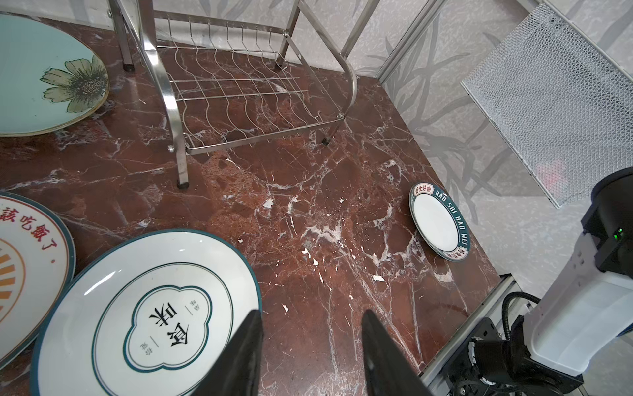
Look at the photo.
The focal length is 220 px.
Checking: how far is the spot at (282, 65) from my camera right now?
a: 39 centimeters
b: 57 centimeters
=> b
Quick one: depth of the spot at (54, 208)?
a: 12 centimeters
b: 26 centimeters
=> b
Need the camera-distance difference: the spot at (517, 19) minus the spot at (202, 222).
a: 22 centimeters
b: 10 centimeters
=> a
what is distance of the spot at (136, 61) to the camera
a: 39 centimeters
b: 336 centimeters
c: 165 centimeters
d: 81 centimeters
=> a
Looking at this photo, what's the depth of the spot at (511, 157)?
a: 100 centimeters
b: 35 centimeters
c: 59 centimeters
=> c
